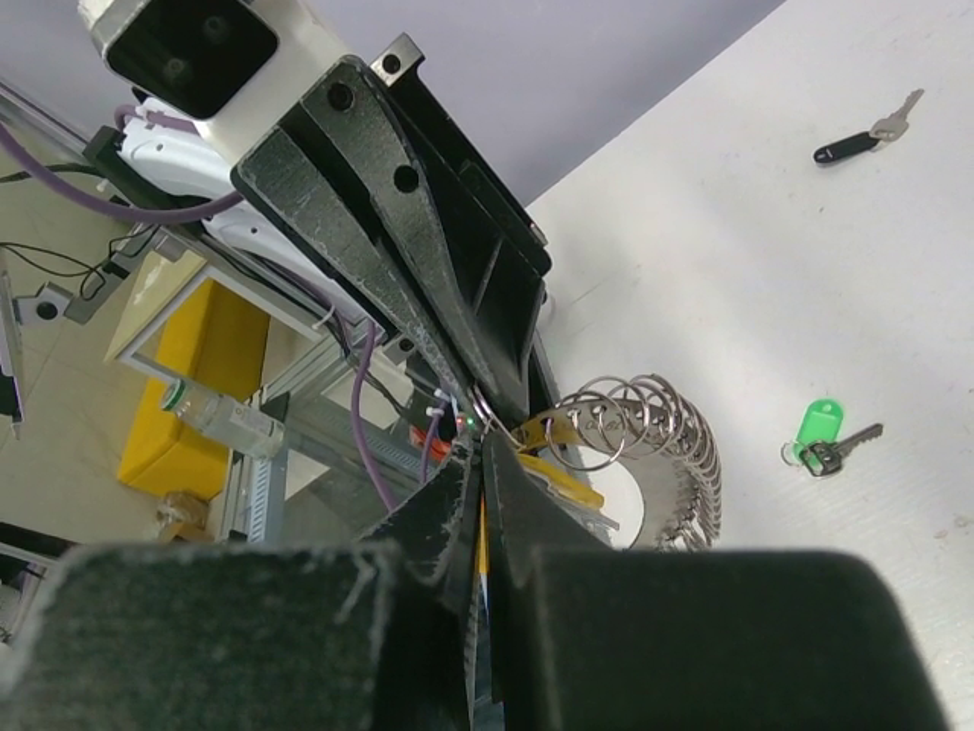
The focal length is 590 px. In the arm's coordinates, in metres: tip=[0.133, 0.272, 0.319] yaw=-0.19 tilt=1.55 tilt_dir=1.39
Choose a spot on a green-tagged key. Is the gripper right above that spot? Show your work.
Green-tagged key: pixel (824, 414)
Where the gripper would land: (815, 657)
Offset right in the image ≈ 0.053 m
Offset up in the image ≈ 0.145 m
Image right, in the arm's axes = (cos(yaw), sin(yaw)) = (cos(-0.19), sin(-0.19)) = (0.982, -0.189)
Image up, in the arm's axes = (-sin(yaw), cos(yaw)) = (0.189, 0.982)
Move = offset right · image right + offset up · image up = 0.053 · (0.982, -0.189) + 0.145 · (0.189, 0.982) = (0.079, 0.132) m
New position = tip + move = (0.133, 0.272) + (0.079, 0.132) = (0.212, 0.404) m
Distance to move = √(0.079² + 0.132²) = 0.154 m
Lined up (within 0.02 m)? 0.154 ≥ 0.02, so no
